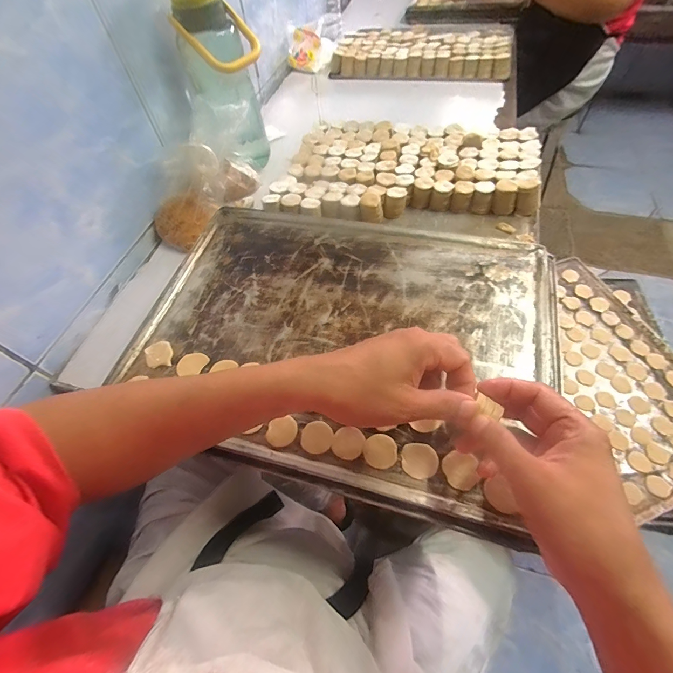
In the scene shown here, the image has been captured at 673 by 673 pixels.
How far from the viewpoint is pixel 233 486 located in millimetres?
516

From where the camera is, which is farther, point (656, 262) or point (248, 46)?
point (656, 262)

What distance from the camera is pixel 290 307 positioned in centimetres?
42.8

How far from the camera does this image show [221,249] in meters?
0.490

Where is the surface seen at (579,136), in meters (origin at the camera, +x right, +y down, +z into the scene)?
(1.513, -1.241, 2.139)

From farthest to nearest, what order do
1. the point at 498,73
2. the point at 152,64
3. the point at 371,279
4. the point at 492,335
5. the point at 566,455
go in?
the point at 498,73 → the point at 152,64 → the point at 371,279 → the point at 492,335 → the point at 566,455

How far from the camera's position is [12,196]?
1.318 feet

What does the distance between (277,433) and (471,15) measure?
1375mm

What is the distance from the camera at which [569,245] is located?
1601 millimetres

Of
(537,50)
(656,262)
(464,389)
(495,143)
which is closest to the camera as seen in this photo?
(464,389)

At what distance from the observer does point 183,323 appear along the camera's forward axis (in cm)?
43.0

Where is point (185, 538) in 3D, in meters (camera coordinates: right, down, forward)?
(-0.199, 0.267, 0.455)

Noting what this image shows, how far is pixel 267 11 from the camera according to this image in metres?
0.858

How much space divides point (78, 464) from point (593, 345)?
793 mm

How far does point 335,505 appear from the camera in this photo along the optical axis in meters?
0.884

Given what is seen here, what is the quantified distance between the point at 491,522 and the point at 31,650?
0.335 meters

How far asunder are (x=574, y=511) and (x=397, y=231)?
0.368m

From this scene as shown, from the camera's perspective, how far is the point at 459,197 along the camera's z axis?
57.7 centimetres

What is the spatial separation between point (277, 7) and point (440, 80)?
473mm

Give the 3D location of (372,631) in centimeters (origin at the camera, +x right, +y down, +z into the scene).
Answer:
(4.2, 34.5, 40.3)

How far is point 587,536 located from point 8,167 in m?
0.634

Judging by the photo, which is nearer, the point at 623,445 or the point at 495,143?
the point at 623,445

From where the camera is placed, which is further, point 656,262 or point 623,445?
point 656,262
